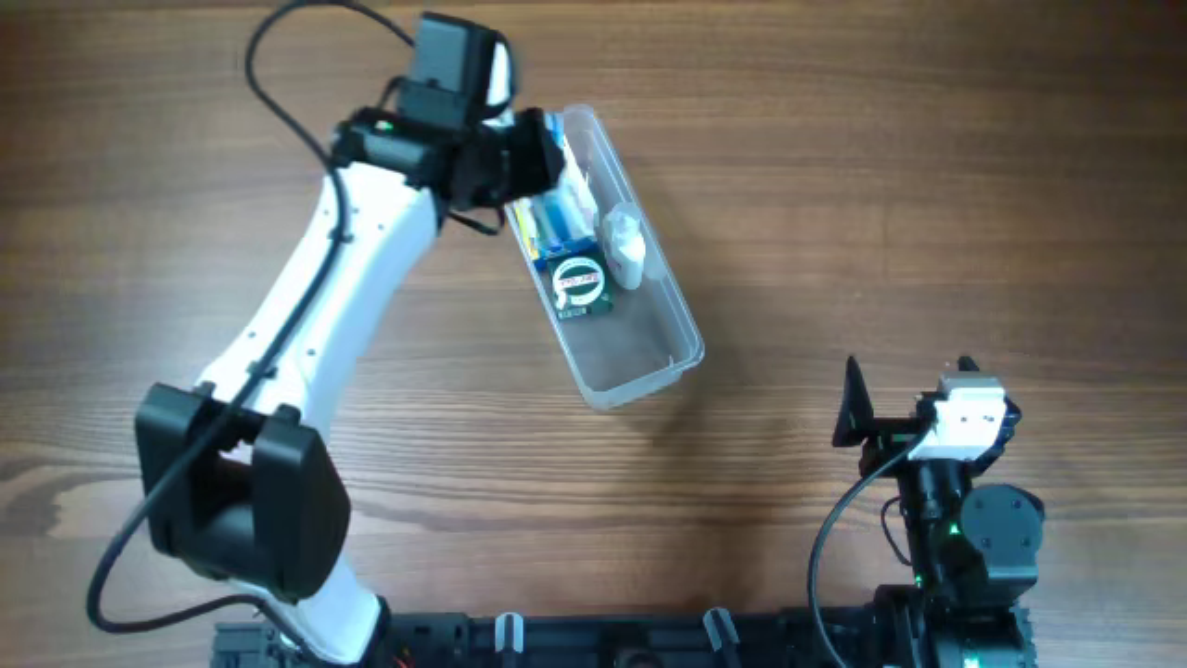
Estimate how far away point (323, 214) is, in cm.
50.9
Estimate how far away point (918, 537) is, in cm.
66.1
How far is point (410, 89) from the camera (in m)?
0.591
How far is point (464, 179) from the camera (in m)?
0.581
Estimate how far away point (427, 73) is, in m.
0.587
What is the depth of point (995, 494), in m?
0.589
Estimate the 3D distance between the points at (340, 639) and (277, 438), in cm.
27.5
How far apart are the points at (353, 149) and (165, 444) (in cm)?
21.3
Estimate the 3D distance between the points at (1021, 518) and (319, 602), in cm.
48.0
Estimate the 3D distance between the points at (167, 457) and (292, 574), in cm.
8.9
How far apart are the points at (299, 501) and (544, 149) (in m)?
0.374
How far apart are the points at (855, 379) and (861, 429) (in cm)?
4.8
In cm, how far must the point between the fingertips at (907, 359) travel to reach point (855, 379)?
6.5
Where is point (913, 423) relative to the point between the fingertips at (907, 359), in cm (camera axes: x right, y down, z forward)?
-2.1, 5.1, -6.9
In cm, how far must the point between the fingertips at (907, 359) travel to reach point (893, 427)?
9.6
